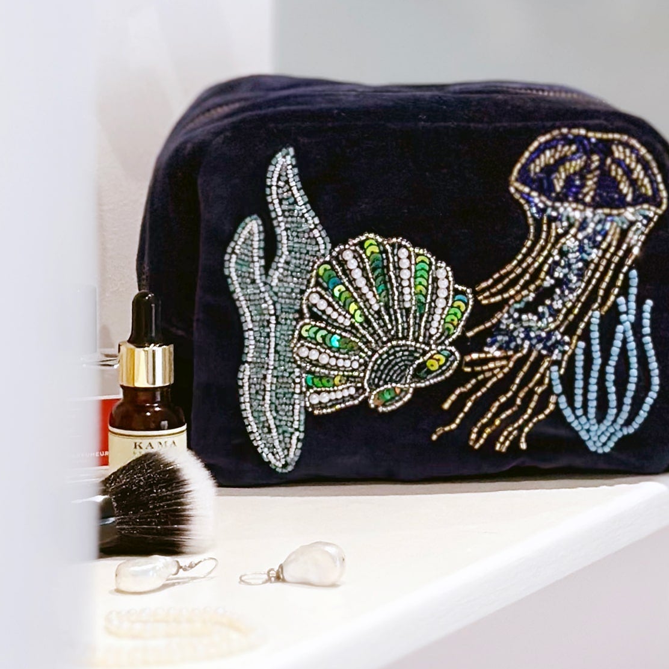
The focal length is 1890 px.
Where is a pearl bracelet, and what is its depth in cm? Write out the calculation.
Pixel: (173, 636)
Opposite edges: (91, 649), (254, 631)
Size in pixels = sqrt((254 - 91)**2 + (649 - 631)**2) = 164 px
Physical size ~ 4.8 cm
Distance from the camera = focal length * physical size / size in pixels = 1890 * 4.8 / 164 = 55.3 cm
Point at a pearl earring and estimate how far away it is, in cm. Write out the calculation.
Pixel: (305, 566)
Opposite edges: (238, 580), (345, 558)
Size in pixels = sqrt((345 - 238)**2 + (580 - 558)**2) = 109 px
Physical size ~ 3.4 cm
Distance from the camera = focal length * physical size / size in pixels = 1890 * 3.4 / 109 = 59.0 cm
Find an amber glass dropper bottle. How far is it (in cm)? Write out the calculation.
Pixel: (144, 390)
Opposite edges: (142, 453), (148, 292)
Size in pixels = sqrt((148 - 142)**2 + (453 - 292)**2) = 161 px
Physical size ~ 5.7 cm
Distance from the camera = focal length * physical size / size in pixels = 1890 * 5.7 / 161 = 66.9 cm
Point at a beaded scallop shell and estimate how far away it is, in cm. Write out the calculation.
Pixel: (376, 325)
Opposite edges: (304, 405), (437, 258)
Size in pixels = sqrt((437 - 304)**2 + (405 - 258)**2) = 198 px
Physical size ~ 7.2 cm
Distance from the camera = focal length * physical size / size in pixels = 1890 * 7.2 / 198 = 68.7 cm
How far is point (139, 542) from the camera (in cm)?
62.1
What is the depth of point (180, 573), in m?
0.608
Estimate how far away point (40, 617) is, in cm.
40.6
